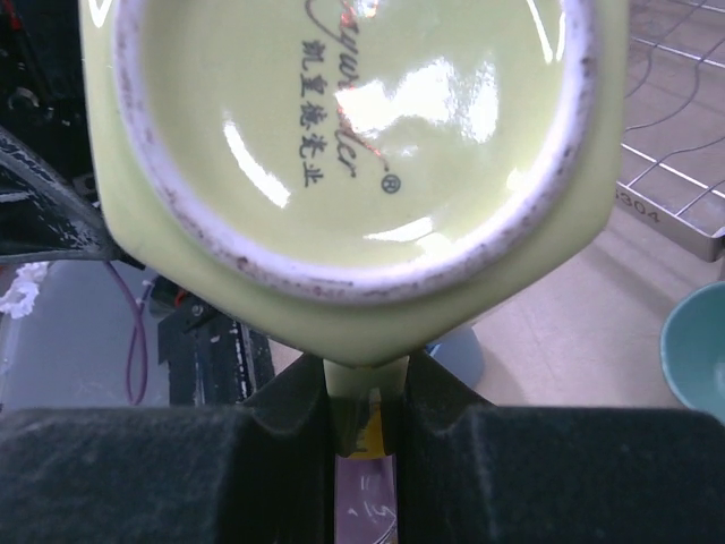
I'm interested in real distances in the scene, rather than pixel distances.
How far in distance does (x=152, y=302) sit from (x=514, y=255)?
0.643 meters

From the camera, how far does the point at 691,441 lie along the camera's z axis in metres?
0.033

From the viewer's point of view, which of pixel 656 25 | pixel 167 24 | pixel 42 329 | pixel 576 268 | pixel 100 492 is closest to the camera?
pixel 100 492

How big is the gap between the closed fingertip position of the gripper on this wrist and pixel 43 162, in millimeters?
124

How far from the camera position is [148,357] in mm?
578

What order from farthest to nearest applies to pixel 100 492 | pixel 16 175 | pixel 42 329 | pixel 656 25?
pixel 42 329 > pixel 656 25 > pixel 16 175 > pixel 100 492

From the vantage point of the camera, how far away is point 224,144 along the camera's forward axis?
2.82 inches

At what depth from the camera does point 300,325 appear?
74mm

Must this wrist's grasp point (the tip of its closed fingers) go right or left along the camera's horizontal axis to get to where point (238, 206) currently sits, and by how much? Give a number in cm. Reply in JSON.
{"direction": "left", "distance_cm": 2.0}

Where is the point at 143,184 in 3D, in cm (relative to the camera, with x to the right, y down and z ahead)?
(-3.6, -1.5, 6.9)

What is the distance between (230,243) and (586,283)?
0.324m

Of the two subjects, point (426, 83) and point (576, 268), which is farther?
point (576, 268)

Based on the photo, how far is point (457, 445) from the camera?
0.043 m

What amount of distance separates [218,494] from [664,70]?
0.472 meters

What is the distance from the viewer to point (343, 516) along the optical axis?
30.7 cm

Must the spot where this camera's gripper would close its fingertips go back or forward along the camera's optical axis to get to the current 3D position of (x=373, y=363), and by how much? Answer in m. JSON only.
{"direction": "back", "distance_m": 0.071}

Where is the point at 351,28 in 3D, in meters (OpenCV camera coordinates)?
(-0.003, -0.039, 0.068)

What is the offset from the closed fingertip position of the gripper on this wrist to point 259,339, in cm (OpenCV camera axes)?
(-12.2, 5.3, 34.9)

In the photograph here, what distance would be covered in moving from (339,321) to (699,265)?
32.2 centimetres

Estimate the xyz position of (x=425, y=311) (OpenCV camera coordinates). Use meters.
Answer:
(0.009, 0.006, 0.074)

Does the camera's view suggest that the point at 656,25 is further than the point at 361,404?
Yes

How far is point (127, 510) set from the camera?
0.030 meters

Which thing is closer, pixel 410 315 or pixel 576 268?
pixel 410 315

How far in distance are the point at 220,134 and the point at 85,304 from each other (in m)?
0.806

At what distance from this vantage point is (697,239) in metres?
0.252

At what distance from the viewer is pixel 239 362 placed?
0.492 metres

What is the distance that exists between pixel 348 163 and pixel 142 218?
1.34 inches
